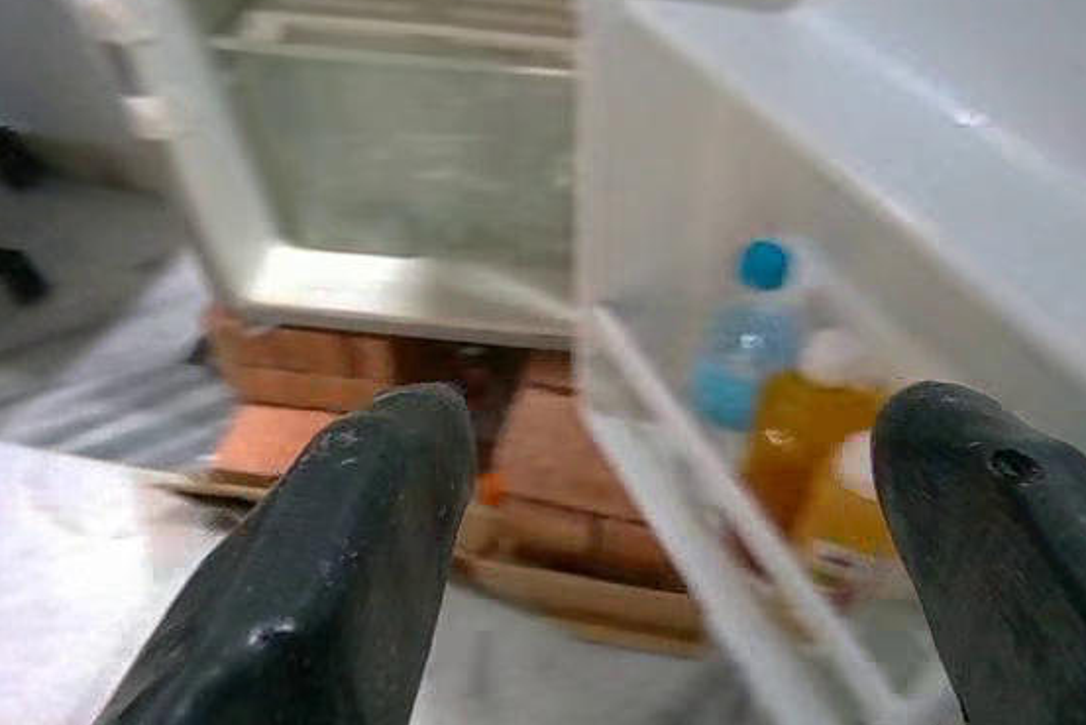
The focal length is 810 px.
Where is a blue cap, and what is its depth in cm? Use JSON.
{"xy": [766, 262], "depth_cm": 41.5}
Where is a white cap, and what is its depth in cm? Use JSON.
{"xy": [835, 358], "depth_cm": 39.7}
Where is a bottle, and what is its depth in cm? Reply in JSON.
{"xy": [823, 399], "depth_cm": 40.3}
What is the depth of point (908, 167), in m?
0.280
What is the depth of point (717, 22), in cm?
35.4
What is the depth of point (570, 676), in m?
0.821
